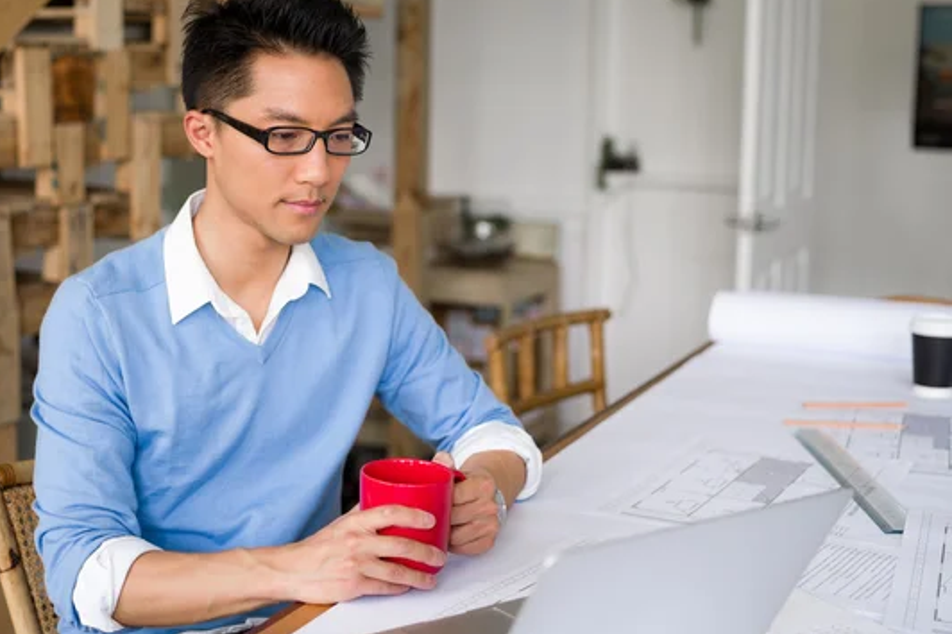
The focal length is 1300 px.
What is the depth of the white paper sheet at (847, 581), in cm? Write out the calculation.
Edges: (809, 564), (891, 587)
Physical size ≈ 8.8 cm
Size in pixels = √((891 − 809)² + (587 − 564)²) = 85 px
Distance = focal length × physical size / size in pixels = 1300 × 8.8 / 85 = 134.6 cm
